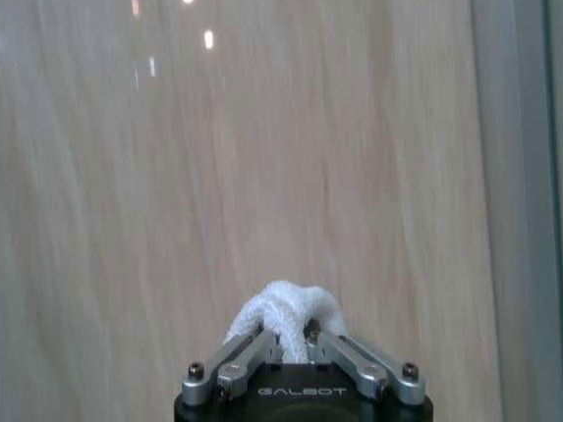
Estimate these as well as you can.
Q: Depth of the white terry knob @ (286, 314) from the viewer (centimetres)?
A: Maybe 17.0cm.
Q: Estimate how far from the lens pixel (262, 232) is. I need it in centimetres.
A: Looks like 27.4cm.
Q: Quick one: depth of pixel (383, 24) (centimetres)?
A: Roughly 26.0cm.
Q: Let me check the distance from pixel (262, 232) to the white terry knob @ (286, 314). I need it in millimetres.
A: I'd say 110mm.
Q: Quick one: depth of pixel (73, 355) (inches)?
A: The depth is 11.2in.
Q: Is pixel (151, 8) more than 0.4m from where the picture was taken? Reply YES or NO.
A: NO
